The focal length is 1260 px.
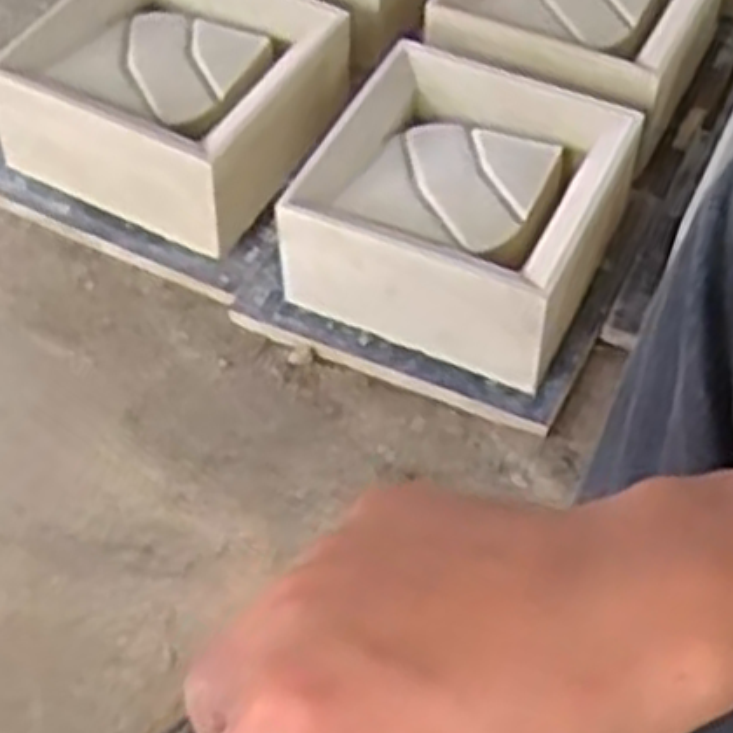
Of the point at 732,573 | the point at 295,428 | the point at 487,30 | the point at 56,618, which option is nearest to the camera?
the point at 732,573

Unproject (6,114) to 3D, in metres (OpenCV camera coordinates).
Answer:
(-0.267, -0.187, 0.937)

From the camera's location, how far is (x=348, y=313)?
0.89 meters

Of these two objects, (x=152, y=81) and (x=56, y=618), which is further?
(x=152, y=81)

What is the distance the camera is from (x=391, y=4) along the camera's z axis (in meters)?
0.99

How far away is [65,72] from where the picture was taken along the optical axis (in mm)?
947

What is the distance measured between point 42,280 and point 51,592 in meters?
0.26

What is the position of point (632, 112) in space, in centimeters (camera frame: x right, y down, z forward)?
(19.6, -18.7, 90.9)

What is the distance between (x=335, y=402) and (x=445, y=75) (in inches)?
10.35

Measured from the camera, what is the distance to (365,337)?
0.90 m

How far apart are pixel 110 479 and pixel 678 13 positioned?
1.954 ft

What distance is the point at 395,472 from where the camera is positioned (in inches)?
33.88

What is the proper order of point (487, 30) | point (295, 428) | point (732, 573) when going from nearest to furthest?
1. point (732, 573)
2. point (295, 428)
3. point (487, 30)

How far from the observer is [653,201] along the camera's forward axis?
95.9 centimetres

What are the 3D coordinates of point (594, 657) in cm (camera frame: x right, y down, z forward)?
(4.7, 5.9, 25.9)

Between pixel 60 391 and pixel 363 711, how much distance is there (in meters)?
0.67

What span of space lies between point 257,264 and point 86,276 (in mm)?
130

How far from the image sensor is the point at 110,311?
0.94 m

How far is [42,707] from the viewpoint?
74.2cm

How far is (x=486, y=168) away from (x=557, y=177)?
5.2 centimetres

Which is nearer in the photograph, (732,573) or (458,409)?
(732,573)

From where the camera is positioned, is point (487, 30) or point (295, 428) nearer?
point (295, 428)

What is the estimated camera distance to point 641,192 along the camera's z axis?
0.97 meters
